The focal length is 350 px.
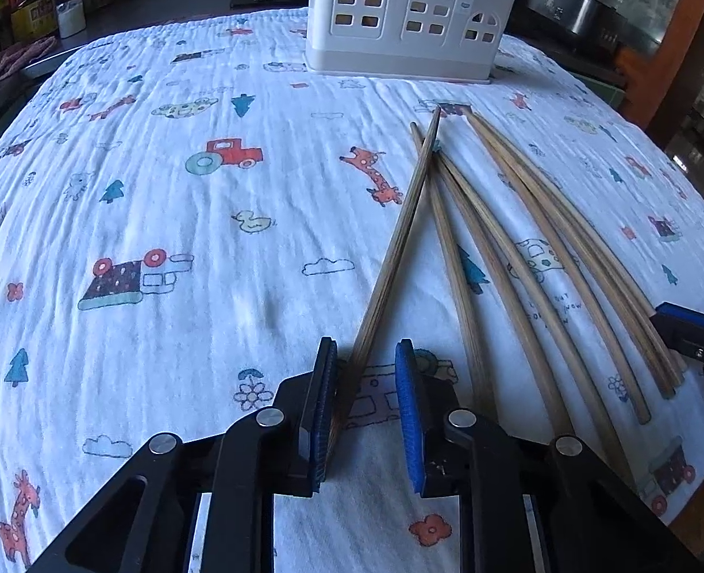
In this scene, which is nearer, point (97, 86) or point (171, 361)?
point (171, 361)

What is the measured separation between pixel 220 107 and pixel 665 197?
41.5cm

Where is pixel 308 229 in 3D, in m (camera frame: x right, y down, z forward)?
(-0.020, -0.026, 0.163)

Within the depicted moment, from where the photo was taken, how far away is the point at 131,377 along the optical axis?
112mm

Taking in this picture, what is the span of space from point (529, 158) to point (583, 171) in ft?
0.188

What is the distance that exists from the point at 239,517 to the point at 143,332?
0.331 feet

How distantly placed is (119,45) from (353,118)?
38.8 centimetres

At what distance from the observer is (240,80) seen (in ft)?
0.815

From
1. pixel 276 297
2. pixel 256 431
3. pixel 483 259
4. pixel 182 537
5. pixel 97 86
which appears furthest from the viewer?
pixel 97 86

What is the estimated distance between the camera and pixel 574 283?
161mm

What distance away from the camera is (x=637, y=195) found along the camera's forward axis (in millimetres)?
233

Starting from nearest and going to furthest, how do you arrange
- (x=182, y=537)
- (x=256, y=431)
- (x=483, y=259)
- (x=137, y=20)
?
1. (x=182, y=537)
2. (x=256, y=431)
3. (x=483, y=259)
4. (x=137, y=20)

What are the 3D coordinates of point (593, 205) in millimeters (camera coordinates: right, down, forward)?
(173, -55, 207)

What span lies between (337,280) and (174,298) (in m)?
0.069

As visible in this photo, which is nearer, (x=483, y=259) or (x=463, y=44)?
(x=483, y=259)

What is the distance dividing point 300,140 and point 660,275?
10.27 inches

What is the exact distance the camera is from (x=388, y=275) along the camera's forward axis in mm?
150

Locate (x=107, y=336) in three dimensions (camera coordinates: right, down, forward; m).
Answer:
(-0.099, 0.022, 0.119)

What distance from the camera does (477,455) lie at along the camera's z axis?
0.064 meters

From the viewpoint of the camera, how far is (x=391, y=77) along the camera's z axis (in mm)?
279

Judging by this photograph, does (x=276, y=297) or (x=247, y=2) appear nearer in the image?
(x=276, y=297)

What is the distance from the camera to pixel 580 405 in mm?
124

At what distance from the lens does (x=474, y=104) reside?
26.1 centimetres
